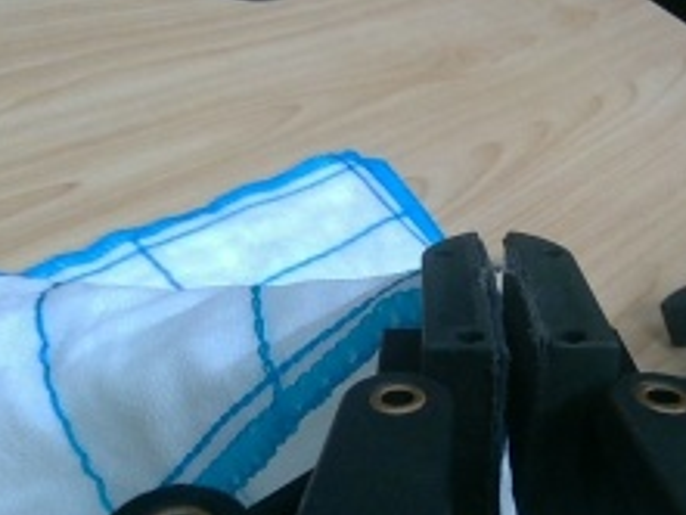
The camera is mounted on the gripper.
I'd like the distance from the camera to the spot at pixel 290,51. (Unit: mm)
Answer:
330
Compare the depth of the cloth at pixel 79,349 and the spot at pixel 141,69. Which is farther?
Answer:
spot at pixel 141,69
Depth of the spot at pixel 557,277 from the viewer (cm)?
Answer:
9
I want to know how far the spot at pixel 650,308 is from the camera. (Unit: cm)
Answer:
25
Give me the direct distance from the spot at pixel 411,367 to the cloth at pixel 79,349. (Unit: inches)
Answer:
5
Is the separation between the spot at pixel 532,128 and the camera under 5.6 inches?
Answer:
no
